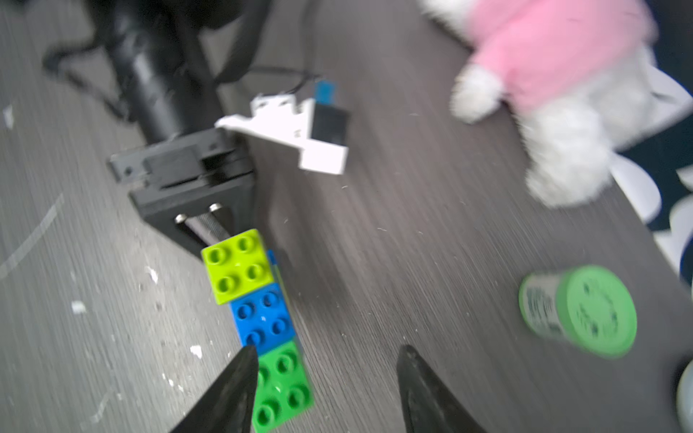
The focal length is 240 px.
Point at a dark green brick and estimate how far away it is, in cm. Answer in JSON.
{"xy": [286, 377], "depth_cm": 12.6}
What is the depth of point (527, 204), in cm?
28.1
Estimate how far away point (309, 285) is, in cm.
23.2
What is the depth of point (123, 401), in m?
0.20
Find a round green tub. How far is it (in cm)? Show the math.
Location: (585, 311)
Opposite edges: (567, 342), (592, 265)
Size in pixels = sqrt((592 - 567)**2 + (342 - 265)**2) = 81 px
True size ~ 6.8 cm
Depth = focal length * true size / size in pixels = 240 * 6.8 / 81 = 20.1 cm
